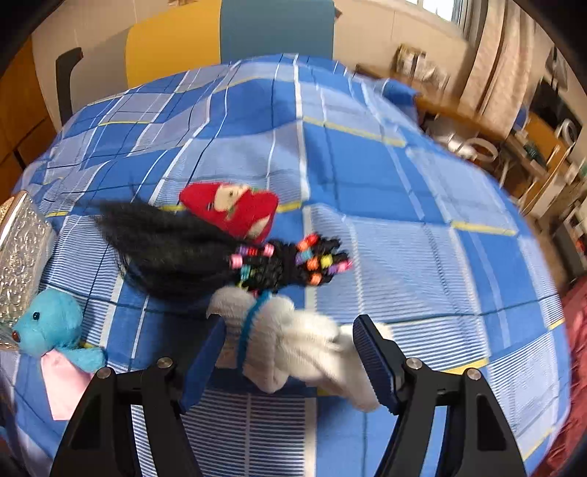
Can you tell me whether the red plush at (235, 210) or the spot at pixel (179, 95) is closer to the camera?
The red plush at (235, 210)
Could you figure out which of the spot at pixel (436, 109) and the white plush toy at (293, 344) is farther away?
The spot at pixel (436, 109)
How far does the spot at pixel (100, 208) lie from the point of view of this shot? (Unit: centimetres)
~8.6 centimetres
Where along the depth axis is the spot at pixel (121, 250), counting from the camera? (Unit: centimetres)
~9.7 centimetres
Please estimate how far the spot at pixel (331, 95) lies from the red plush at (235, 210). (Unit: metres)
~0.303 metres
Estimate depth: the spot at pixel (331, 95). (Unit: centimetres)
~31.1 centimetres
